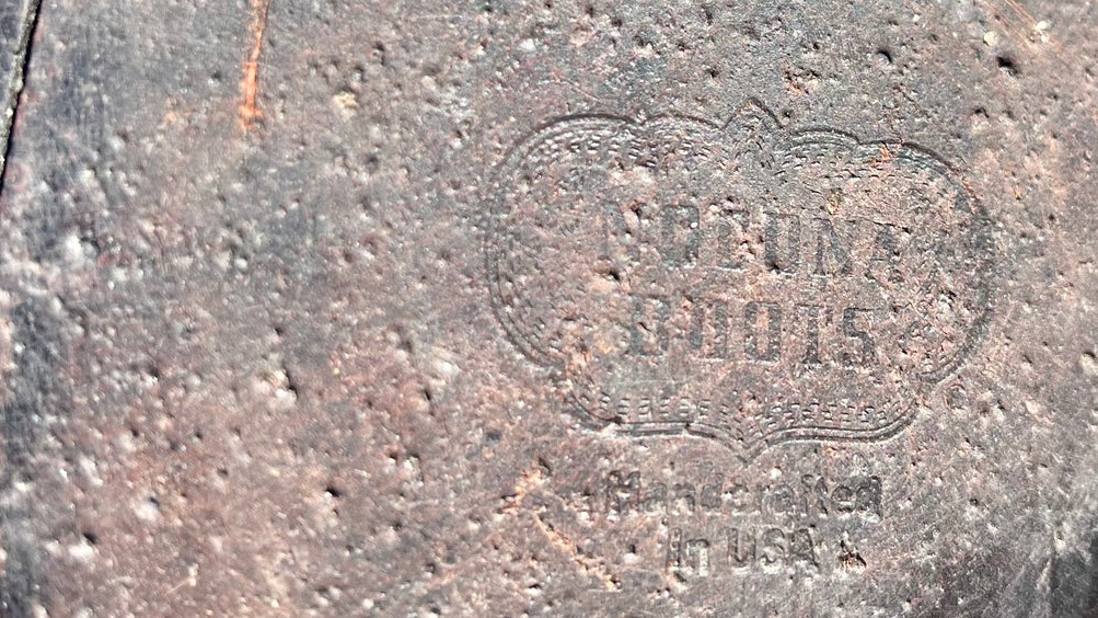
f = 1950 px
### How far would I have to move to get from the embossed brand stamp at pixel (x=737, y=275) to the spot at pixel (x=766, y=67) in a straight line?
1.7 cm

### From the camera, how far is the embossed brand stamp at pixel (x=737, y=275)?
15.0 cm

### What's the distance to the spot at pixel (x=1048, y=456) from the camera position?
15.6 cm

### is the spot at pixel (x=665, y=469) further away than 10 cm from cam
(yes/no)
Yes

